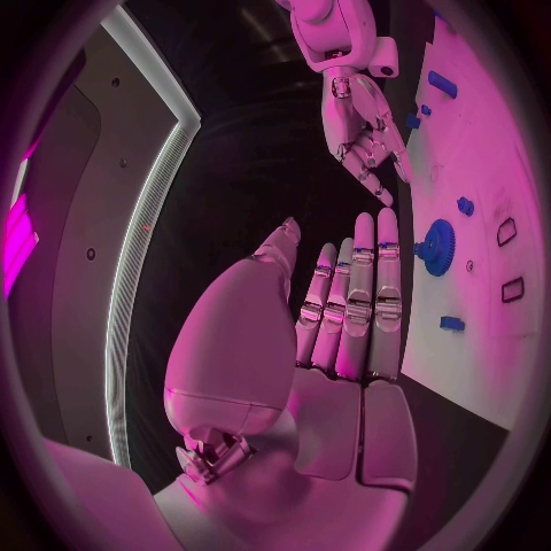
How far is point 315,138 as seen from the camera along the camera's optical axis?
0.732 meters

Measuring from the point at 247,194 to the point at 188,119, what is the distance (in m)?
1.161

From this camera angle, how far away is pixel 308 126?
76.4 centimetres

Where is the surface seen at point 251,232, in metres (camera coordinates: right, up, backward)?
(-0.126, 0.165, -0.730)

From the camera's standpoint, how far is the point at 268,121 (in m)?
0.877

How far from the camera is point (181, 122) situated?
3.418ft

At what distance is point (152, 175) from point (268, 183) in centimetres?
107.5

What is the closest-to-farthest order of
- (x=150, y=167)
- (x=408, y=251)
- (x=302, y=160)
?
(x=408, y=251)
(x=302, y=160)
(x=150, y=167)

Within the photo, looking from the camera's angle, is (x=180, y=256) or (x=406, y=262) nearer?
(x=406, y=262)

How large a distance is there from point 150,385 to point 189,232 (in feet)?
2.957

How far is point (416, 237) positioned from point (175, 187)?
149.7 centimetres

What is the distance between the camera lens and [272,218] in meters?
0.710

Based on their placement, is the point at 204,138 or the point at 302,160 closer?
the point at 302,160

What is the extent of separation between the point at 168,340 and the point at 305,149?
3.895 ft

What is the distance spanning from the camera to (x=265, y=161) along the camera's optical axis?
79.9cm

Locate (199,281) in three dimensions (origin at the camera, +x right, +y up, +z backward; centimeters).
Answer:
(-42.6, -2.6, -77.8)

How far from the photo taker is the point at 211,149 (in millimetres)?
1001

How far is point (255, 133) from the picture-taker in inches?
34.75

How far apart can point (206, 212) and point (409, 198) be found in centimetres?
95.9

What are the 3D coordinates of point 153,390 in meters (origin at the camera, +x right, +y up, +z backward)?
(-0.862, -0.636, -0.753)

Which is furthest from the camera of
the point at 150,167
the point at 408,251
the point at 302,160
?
the point at 150,167

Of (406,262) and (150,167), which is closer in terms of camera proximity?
(406,262)

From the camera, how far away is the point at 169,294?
83.9 cm
